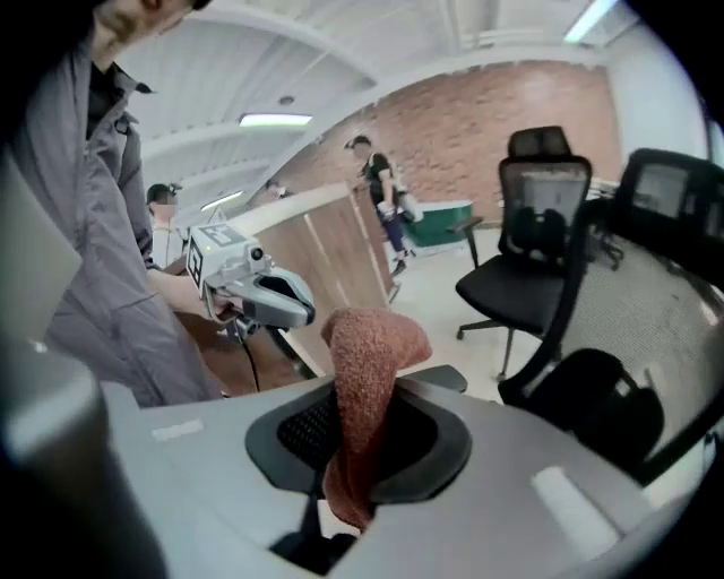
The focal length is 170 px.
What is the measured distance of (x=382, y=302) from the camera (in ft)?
4.16

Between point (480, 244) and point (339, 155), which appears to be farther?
point (339, 155)

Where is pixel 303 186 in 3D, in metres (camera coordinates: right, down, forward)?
(-1.432, -2.464, 3.570)

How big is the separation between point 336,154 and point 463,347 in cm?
372.5

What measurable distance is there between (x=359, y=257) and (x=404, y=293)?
34.09 inches

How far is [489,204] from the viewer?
215.1 centimetres

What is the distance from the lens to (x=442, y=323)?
1.21 metres

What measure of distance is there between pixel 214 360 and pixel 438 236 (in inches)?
108.42

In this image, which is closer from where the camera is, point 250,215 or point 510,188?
point 250,215

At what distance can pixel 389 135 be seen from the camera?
2222 mm

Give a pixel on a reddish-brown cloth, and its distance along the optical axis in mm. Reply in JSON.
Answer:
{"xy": [369, 373], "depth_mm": 76}

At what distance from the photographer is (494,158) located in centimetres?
172.8

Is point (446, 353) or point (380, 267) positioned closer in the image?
point (446, 353)

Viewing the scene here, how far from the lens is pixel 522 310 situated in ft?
1.78

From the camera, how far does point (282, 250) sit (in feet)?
2.00

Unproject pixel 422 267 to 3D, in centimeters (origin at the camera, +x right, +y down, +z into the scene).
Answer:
(72.3, -27.2, 203.2)

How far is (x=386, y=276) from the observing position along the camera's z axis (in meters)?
1.36

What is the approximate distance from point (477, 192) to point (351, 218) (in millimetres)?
2461
